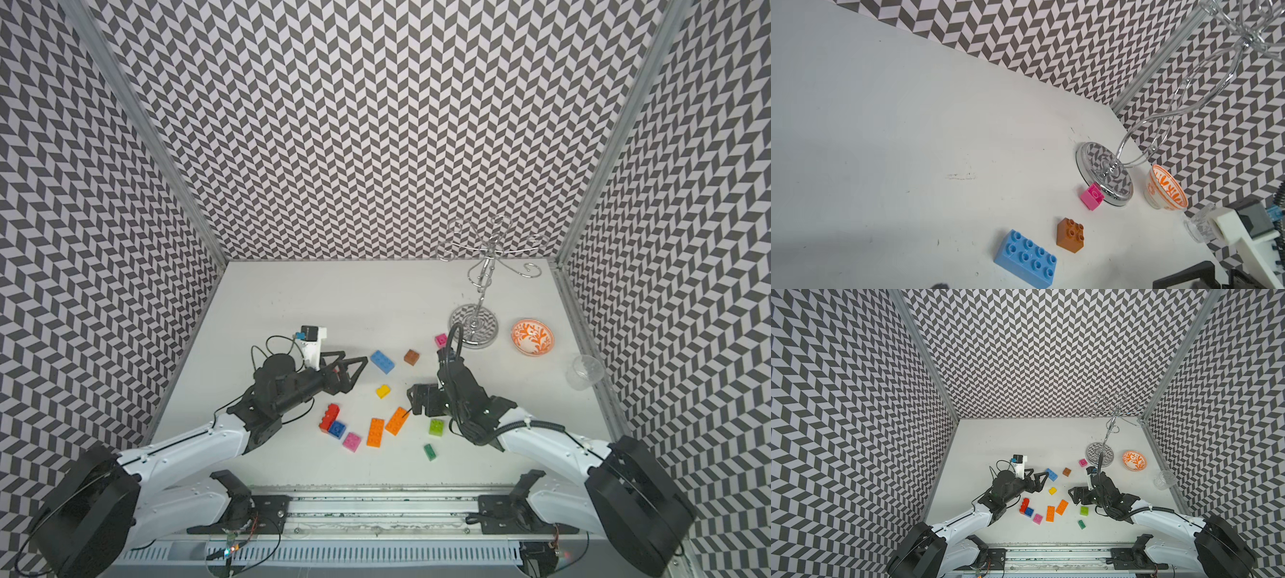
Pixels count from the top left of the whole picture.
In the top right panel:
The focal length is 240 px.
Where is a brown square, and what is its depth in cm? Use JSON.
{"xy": [1070, 234], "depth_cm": 32.3}
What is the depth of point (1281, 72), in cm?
60.7
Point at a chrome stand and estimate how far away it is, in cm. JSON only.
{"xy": [1104, 173], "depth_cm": 48.6}
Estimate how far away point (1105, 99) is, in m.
0.87
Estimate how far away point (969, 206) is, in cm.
28.1
